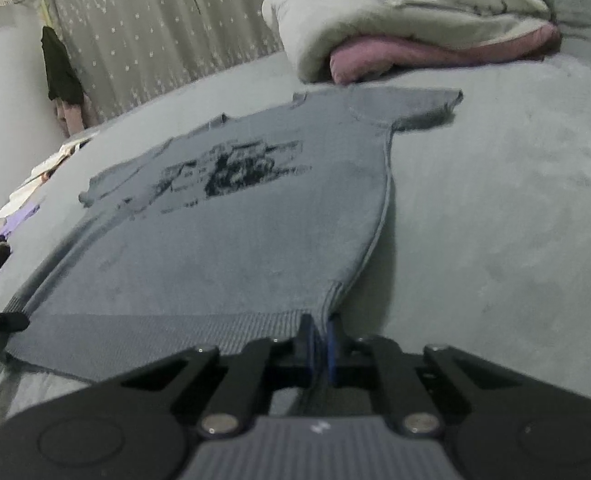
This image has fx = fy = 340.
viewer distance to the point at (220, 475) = 1.7 inches
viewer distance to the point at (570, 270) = 6.1 inches
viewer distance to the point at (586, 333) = 4.9 inches
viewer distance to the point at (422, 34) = 20.6 inches
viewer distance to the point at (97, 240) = 15.2 inches
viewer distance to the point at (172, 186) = 17.3 inches
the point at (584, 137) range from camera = 9.7 inches
